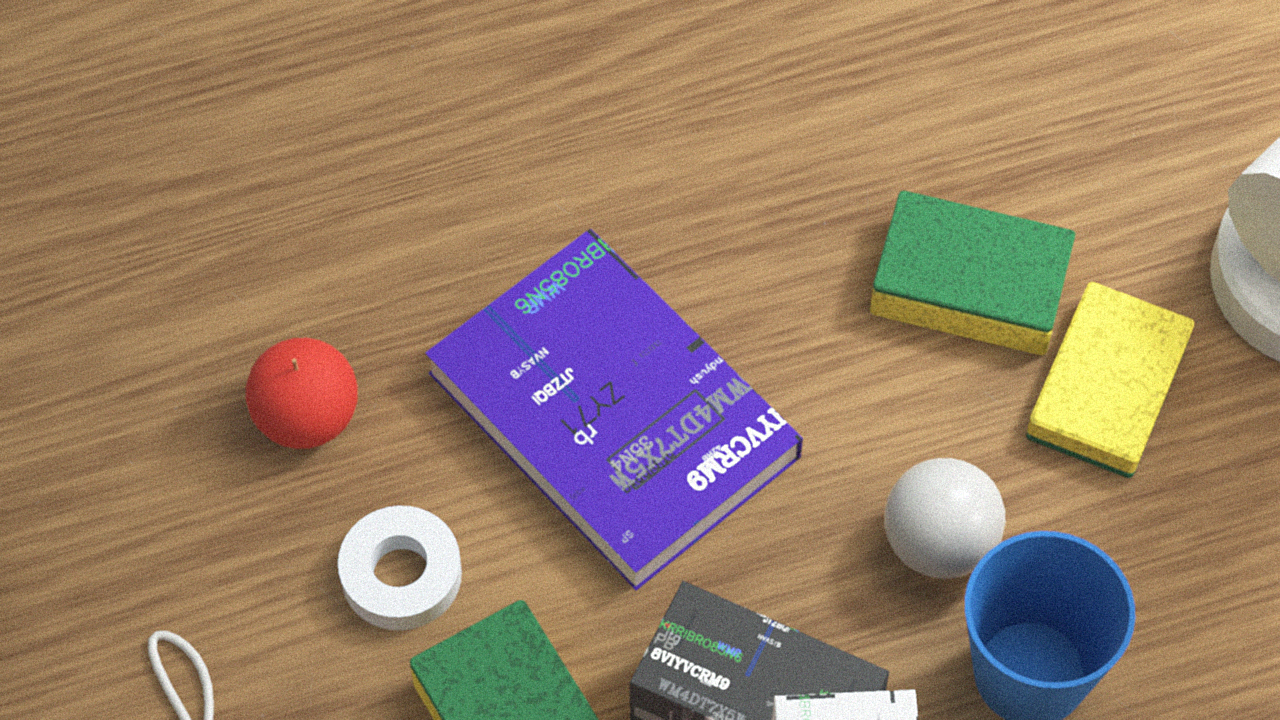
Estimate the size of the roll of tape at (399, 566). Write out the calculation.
Physical span ≈ 7.1 cm
Opposite edges: (391, 507), (408, 628)
Span in pixels = √((408 - 391)² + (628 - 507)²) = 122 px
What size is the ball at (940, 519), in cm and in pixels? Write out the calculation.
Physical span ≈ 6.6 cm
Opposite edges: (902, 560), (984, 473)
Span in pixels = √((984 - 902)² + (560 - 473)²) = 120 px
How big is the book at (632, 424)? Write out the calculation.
Physical span ≈ 18.6 cm
Opposite edges: (506, 291), (723, 519)
Span in pixels = √((723 - 506)² + (519 - 291)²) = 315 px
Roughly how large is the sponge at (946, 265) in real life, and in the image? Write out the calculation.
Physical span ≈ 10.5 cm
Opposite edges: (883, 250), (1060, 293)
Span in pixels = √((1060 - 883)² + (293 - 250)²) = 182 px
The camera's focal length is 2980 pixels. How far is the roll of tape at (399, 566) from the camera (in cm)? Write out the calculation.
Distance = focal length × physical span / span in pixels = 2980 × 7.1 / 122 = 173.4 cm
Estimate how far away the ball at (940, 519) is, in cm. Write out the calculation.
Distance = focal length × physical span / span in pixels = 2980 × 6.6 / 120 = 163.9 cm
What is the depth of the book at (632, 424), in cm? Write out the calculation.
Distance = focal length × physical span / span in pixels = 2980 × 18.6 / 315 = 176.0 cm
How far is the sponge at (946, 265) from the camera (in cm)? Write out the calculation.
Distance = focal length × physical span / span in pixels = 2980 × 10.5 / 182 = 171.9 cm
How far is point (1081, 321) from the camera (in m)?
1.72
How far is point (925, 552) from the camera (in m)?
1.62
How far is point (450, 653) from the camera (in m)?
1.61
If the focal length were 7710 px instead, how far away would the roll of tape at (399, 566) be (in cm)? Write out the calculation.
Distance = focal length × physical span / span in pixels = 7710 × 7.1 / 122 = 448.7 cm
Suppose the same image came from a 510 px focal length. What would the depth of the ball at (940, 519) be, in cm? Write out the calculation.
Distance = focal length × physical span / span in pixels = 510 × 6.6 / 120 = 28.1 cm
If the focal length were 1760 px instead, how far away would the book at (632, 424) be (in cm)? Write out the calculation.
Distance = focal length × physical span / span in pixels = 1760 × 18.6 / 315 = 103.9 cm
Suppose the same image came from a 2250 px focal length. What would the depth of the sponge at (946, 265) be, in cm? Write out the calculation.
Distance = focal length × physical span / span in pixels = 2250 × 10.5 / 182 = 129.8 cm
